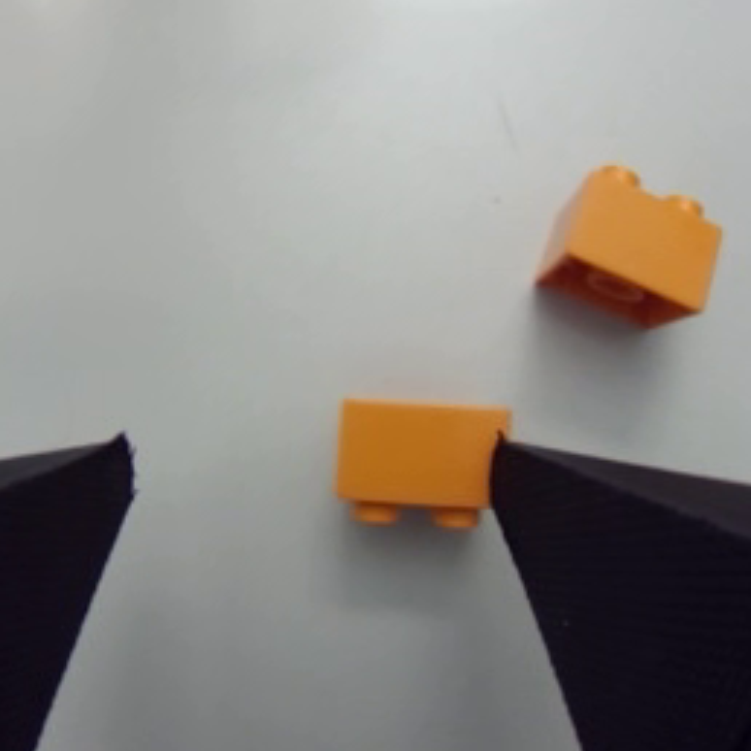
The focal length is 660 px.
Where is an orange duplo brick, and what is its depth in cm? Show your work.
Position in the image: (411, 446)
Endpoints: (418, 505), (424, 406)
Apparent size = √((424 − 418)² + (505 − 406)²) = 99 px
True size ≈ 1.9 cm
Distance from the camera = focal length × true size ÷ apparent size = 660 × 1.9 ÷ 99 = 12.7 cm
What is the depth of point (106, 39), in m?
0.178
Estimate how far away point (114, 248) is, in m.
0.166
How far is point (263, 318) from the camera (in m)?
0.158
